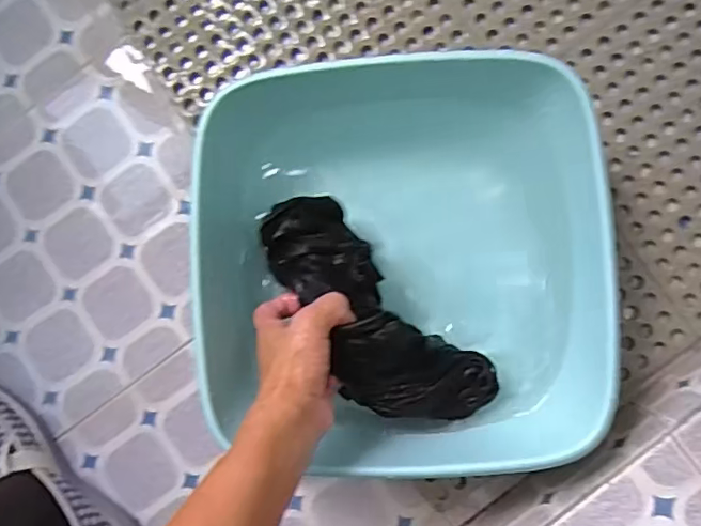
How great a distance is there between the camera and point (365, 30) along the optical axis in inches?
23.66

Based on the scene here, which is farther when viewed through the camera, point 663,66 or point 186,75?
point 186,75

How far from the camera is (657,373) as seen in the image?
536mm

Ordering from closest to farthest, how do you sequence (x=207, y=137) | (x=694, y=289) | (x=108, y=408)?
(x=207, y=137), (x=694, y=289), (x=108, y=408)

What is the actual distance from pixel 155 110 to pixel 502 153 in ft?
1.18

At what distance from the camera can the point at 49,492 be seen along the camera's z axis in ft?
1.79

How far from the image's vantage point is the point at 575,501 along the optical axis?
44.7 cm

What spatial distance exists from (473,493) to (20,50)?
2.166ft

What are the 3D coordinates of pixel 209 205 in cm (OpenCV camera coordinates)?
(-11.5, -4.7, 49.4)

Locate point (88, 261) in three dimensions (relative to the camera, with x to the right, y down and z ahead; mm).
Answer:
(-271, -2, 627)

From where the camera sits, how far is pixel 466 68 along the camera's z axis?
20.34 inches

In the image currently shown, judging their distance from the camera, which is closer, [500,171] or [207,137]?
[207,137]

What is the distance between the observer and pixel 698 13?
551 millimetres

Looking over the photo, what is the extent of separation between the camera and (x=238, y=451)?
1.191 ft

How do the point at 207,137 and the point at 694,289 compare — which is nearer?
the point at 207,137

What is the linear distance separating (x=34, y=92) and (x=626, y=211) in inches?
24.61

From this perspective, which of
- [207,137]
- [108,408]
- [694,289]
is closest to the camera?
[207,137]

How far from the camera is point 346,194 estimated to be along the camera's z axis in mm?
560

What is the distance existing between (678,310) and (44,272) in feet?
2.06

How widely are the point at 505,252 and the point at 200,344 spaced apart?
280mm

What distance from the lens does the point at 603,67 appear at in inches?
22.16

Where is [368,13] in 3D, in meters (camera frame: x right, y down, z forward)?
(0.018, -0.252, 0.603)

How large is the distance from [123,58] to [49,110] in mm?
100
